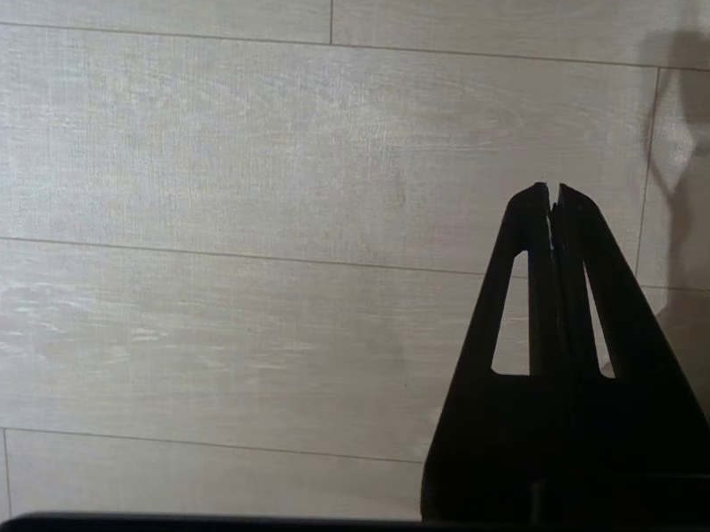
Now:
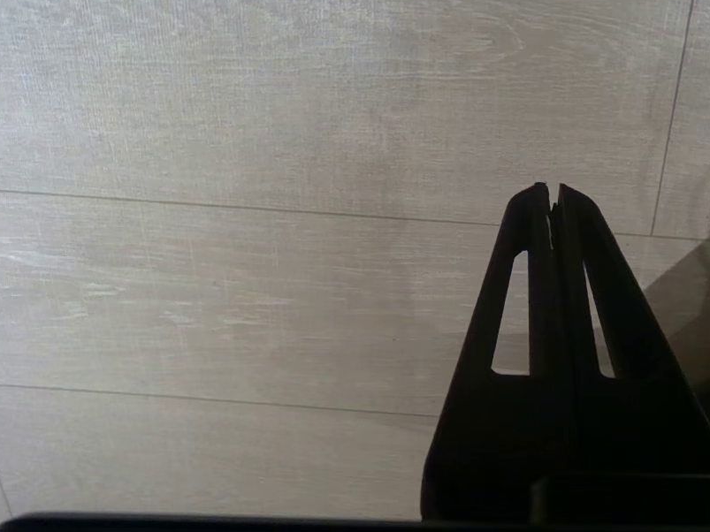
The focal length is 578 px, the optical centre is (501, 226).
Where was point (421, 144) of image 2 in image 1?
[437, 204]
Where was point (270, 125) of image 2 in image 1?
[312, 188]
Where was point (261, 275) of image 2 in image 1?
[291, 321]
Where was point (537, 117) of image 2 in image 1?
[534, 181]
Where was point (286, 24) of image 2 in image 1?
[334, 106]
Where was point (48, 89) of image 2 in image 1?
[133, 157]
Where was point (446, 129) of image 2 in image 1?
[459, 191]
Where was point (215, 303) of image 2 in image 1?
[247, 348]
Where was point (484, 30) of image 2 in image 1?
[492, 112]
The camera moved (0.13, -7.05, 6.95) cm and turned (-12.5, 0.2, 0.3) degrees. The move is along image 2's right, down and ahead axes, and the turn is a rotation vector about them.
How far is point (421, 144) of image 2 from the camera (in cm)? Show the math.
Match in image 1: (437, 204)
Lens distortion: small
Corrected for the turn = (437, 204) rotated by (12.5, -0.2, -0.3) degrees = (432, 75)
Parallax in y = 75 - 144 = -69 px
Pixels from centre = 75 - 226 = -151 px
Depth = (focal length · move down - pixels from centre · move ahead) / parallax = (578 · (-7.05) - (-151) · 6.95) / (-69) = (-4074.9 - (-1049.45)) / (-69) = -3025.45 / (-69) = 43.8 cm
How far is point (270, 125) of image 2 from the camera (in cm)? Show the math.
Match in image 1: (312, 188)
Lens distortion: small
Corrected for the turn = (312, 188) rotated by (12.5, -0.2, -0.3) degrees = (302, 58)
Parallax in y = 58 - 125 = -67 px
Pixels from centre = 58 - 226 = -168 px
Depth = (focal length · move down - pixels from centre · move ahead) / parallax = (578 · (-7.05) - (-168) · 6.95) / (-67) = (-4074.9 - (-1167.6)) / (-67) = -2907.3 / (-67) = 43.4 cm
